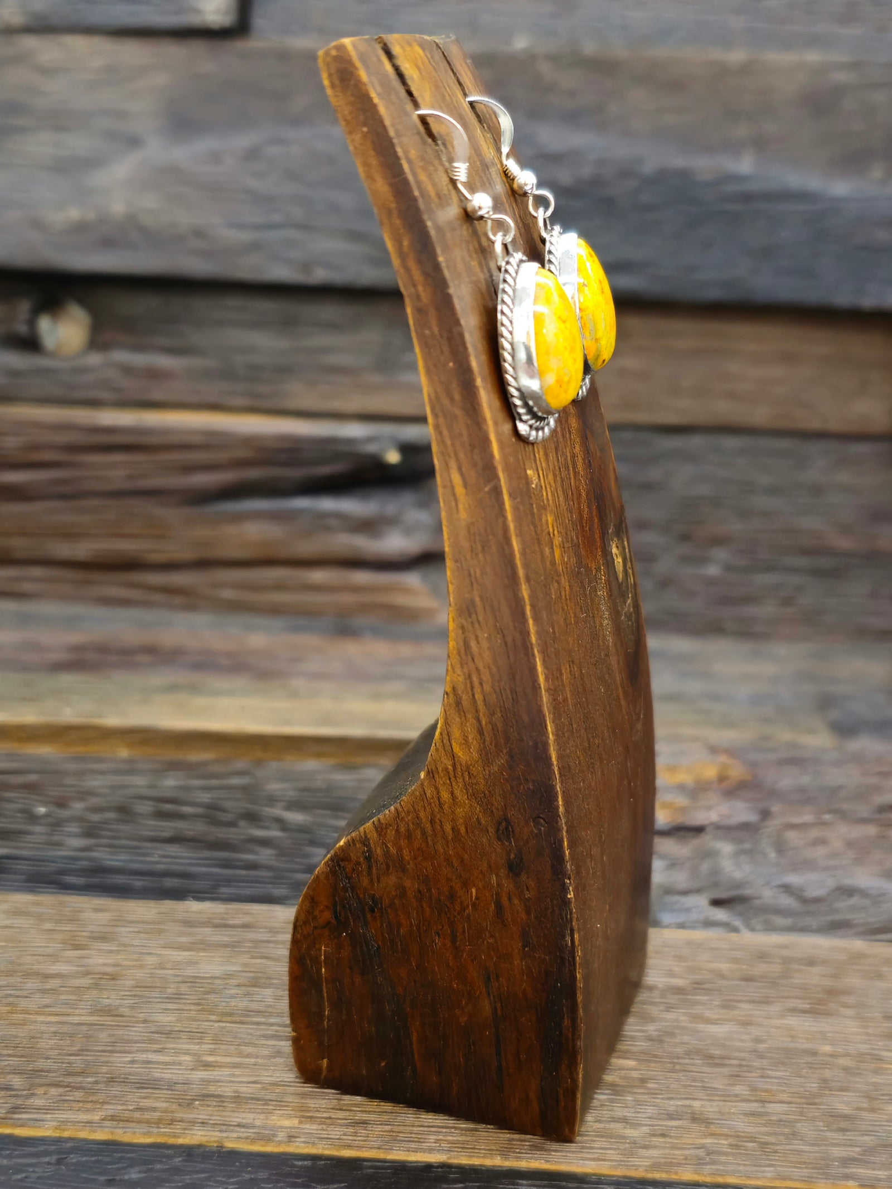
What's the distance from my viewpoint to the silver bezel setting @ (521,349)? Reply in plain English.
9.0 in from the camera.

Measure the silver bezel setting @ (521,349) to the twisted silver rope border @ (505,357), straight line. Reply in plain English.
0.1 in or so.

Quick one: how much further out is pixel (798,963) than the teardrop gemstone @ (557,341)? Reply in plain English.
Something like 3.1 in.

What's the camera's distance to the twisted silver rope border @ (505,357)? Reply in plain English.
About 9.0 in.

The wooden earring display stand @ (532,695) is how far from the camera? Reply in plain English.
Approximately 9.4 in.

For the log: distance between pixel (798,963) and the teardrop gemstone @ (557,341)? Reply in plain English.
Estimated: 5.4 in.

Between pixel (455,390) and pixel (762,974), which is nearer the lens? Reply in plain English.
That would be pixel (455,390).

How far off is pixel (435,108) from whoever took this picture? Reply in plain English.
It's roughly 9.3 in from the lens.

